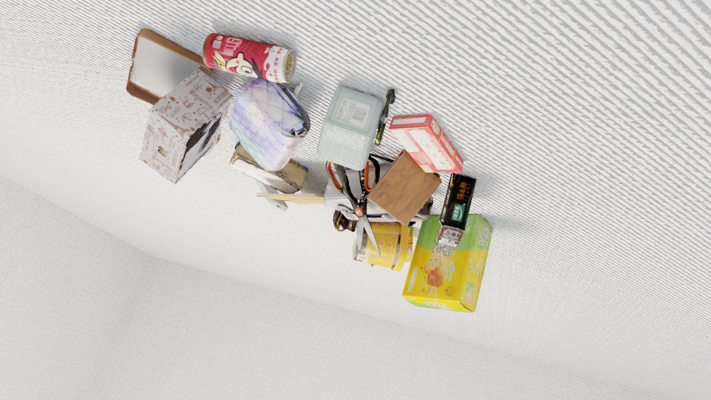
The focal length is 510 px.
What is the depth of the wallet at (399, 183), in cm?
96.9
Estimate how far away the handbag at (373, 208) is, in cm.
109.6
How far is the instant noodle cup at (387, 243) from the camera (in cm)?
119.5
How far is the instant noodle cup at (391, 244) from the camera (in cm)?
135.3
